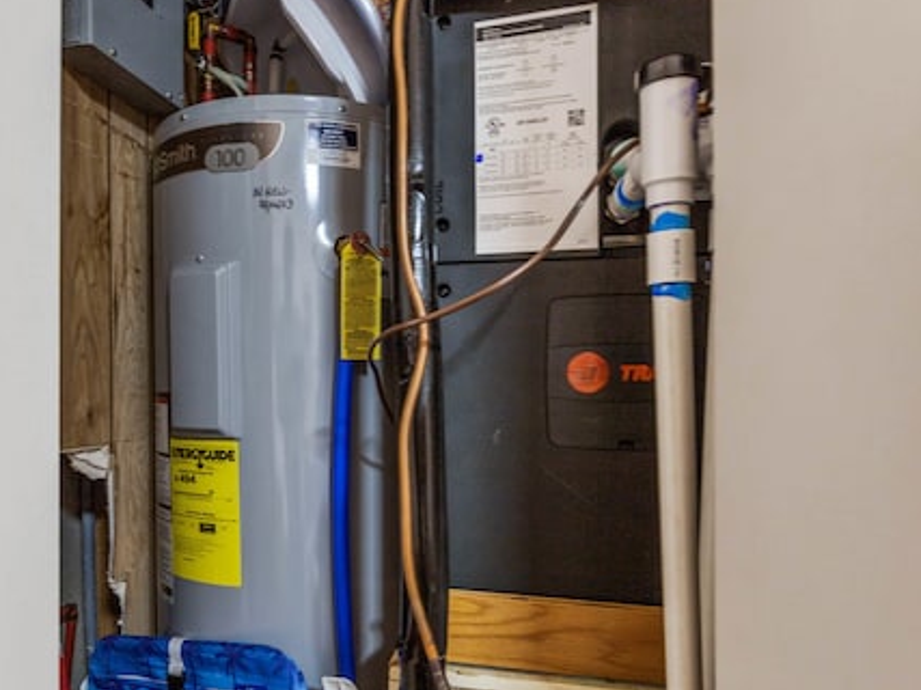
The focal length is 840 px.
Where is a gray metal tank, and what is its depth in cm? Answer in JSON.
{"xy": [262, 371], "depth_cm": 143.5}
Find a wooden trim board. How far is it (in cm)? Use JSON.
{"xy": [555, 637], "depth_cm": 121.3}
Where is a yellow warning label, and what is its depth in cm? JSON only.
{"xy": [205, 509], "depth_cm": 146.1}
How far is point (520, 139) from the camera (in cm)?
129.6
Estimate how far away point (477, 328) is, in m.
1.328
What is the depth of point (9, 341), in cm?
85.2
